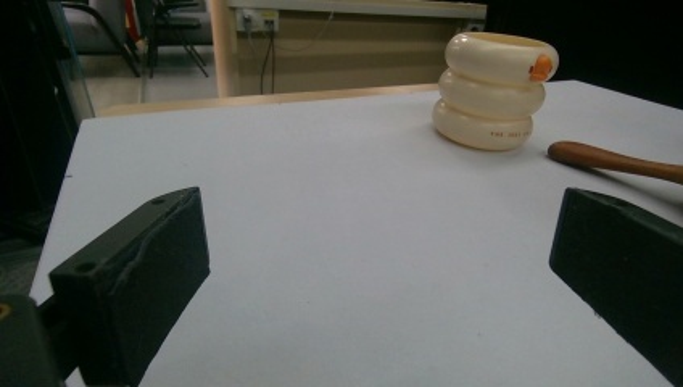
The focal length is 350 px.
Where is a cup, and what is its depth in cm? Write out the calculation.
Location: (490, 89)
Endpoints: (439, 80), (541, 101)
Size in the image = √((541 − 439)² + (101 − 80)²) = 104 px
Physical size ≈ 9.8 cm
Depth = focal length × physical size / size in the image = 350 × 9.8 / 104 = 33.0 cm
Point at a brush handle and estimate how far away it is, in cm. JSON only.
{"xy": [617, 162], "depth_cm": 30.9}
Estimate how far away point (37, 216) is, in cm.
121.7
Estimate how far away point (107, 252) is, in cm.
6.0
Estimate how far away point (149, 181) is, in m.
0.261
